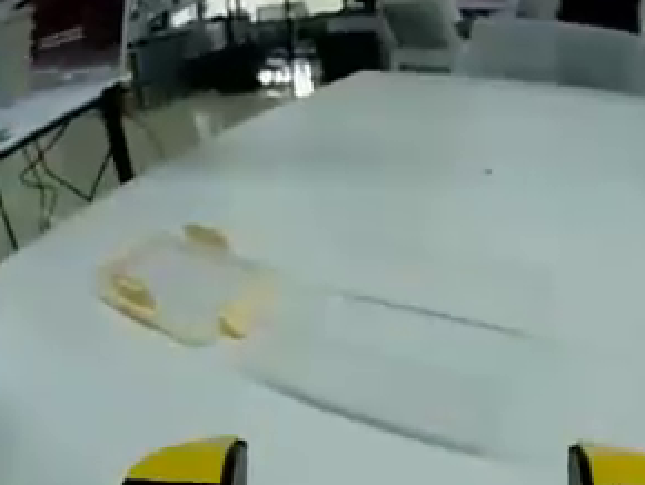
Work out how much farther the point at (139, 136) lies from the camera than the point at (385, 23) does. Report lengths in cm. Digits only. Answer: 149.8
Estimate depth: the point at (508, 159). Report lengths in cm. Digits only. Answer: 58.7
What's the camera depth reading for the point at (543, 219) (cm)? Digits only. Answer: 44.3
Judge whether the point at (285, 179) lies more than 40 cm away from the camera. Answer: yes
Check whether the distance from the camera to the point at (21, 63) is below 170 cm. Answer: yes
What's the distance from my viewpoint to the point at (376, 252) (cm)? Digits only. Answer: 42.9
